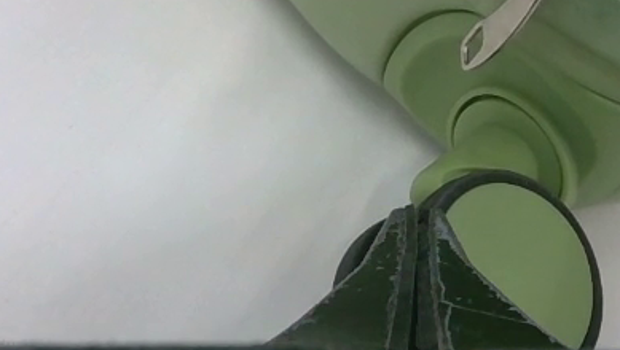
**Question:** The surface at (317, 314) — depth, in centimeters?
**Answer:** 9.1 cm.

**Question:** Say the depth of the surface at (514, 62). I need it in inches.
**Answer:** 6.8 in.

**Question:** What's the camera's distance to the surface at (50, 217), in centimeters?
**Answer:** 19.6 cm.

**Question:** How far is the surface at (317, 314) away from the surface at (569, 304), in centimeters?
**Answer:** 9.4 cm.

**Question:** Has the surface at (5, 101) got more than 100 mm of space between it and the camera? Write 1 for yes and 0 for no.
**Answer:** 1

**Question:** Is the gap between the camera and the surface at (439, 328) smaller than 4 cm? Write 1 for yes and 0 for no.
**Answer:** 0

